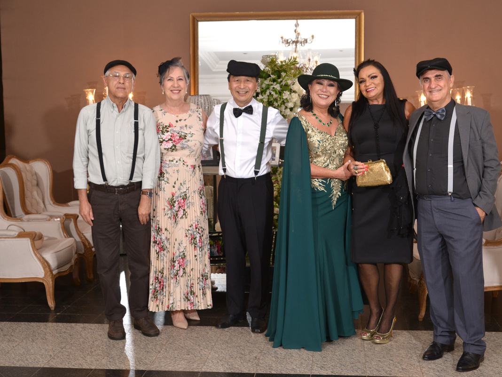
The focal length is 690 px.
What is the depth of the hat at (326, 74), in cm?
403.3
